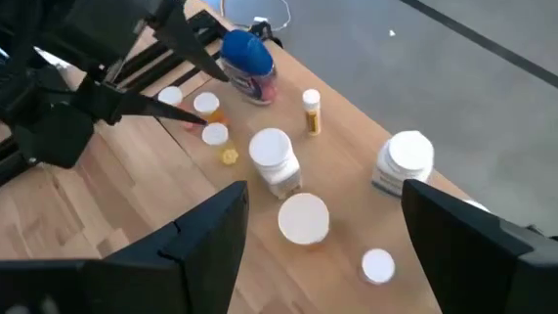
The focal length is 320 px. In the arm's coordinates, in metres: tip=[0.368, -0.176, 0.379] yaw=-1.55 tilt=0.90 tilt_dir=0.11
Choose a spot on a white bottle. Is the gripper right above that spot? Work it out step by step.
White bottle: at (271, 151)
Going straight down, the gripper lands at: (337, 279)
Gap right in the image ≈ -0.054 m
Gap up in the image ≈ 0.098 m
Image right, in the arm's axes = (cos(yaw), sin(yaw)) = (cos(-1.55), sin(-1.55)) = (0.021, -1.000)
Image up, in the arm's axes = (-sin(yaw), cos(yaw)) = (1.000, 0.021)
Move = gap right * image right + gap up * image up = -0.054 * (0.021, -1.000) + 0.098 * (1.000, 0.021) = (0.097, 0.056) m
Target = tip + move = (0.368, -0.176) + (0.097, 0.056) = (0.465, -0.120) m
Length of the move = sqrt(0.097^2 + 0.056^2) = 0.112 m
Lined up (within 0.02 m)? 0.112 >= 0.02, so no
